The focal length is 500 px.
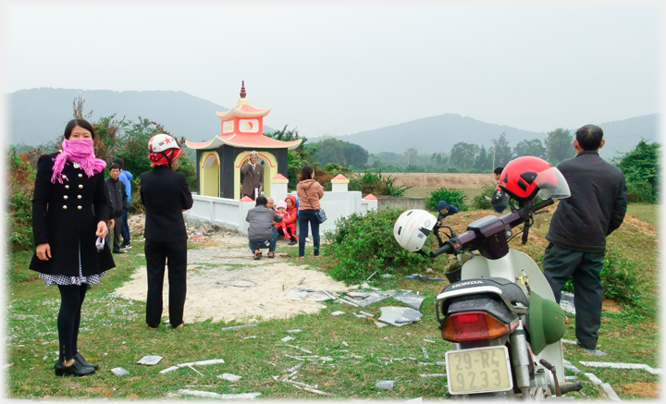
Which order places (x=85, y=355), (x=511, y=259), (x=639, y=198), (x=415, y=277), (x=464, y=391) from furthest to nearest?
(x=639, y=198), (x=415, y=277), (x=85, y=355), (x=511, y=259), (x=464, y=391)

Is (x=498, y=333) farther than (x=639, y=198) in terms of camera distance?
No

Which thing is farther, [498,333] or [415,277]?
[415,277]

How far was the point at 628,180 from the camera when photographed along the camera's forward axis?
1071 inches

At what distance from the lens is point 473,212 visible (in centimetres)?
1430

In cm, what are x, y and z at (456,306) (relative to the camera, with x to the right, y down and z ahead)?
(63, 53, 255)

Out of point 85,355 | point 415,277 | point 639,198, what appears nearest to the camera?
point 85,355

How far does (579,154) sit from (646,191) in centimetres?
2455

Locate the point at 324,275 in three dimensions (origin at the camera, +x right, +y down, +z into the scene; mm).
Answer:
(-138, 1147, 7832)

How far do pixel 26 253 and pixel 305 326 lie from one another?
694 centimetres

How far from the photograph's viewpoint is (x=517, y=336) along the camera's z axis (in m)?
2.66

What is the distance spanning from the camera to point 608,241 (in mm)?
11641

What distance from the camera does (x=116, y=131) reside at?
965 inches

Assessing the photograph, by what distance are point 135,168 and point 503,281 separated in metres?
22.6

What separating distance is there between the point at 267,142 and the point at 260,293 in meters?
12.5

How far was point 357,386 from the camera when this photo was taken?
337 cm

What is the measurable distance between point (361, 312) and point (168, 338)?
2.15 metres

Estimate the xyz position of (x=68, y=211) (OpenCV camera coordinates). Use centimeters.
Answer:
(-198, 7, 375)

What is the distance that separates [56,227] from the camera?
146 inches

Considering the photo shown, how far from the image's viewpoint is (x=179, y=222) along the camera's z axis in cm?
500

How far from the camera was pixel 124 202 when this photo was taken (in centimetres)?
1017

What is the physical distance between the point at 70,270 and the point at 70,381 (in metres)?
0.78

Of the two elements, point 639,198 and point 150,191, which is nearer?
point 150,191
